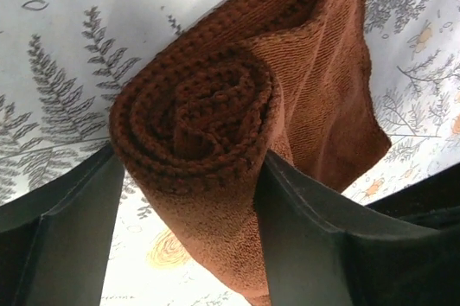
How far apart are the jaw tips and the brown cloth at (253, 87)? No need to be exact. About 4 cm.
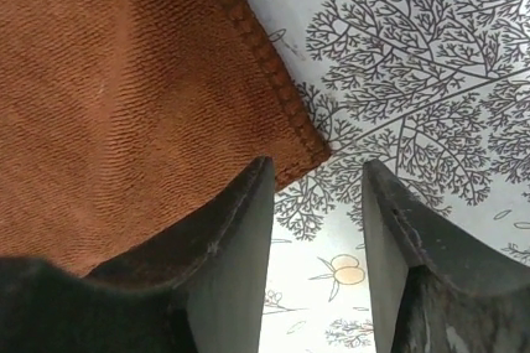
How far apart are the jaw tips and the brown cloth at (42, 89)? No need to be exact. About 9 cm.
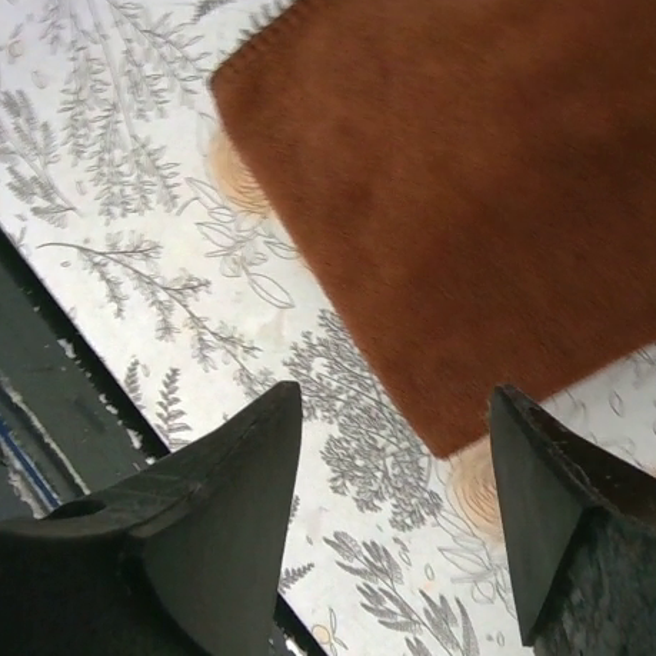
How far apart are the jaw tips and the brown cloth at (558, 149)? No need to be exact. About 9 cm.
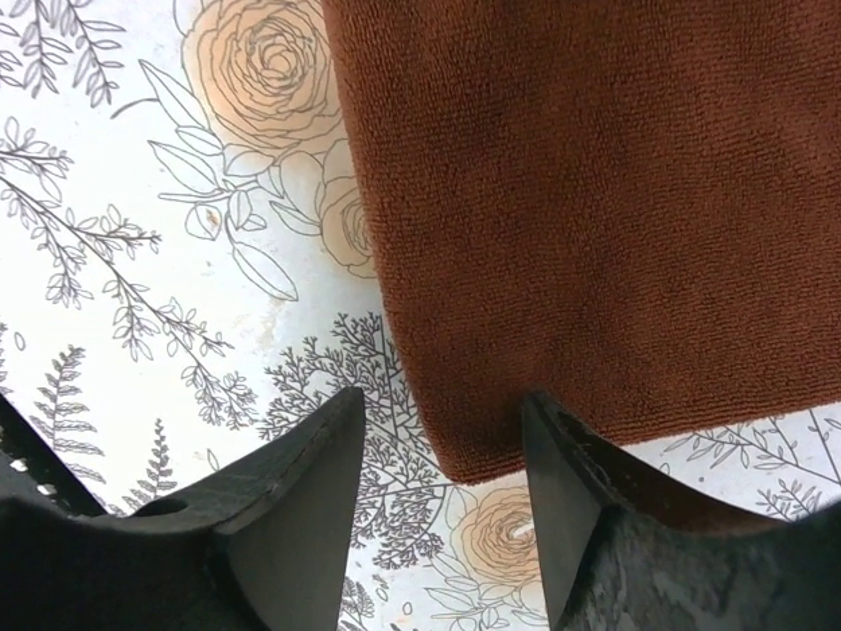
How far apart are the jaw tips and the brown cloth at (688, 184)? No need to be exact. About 8 cm.
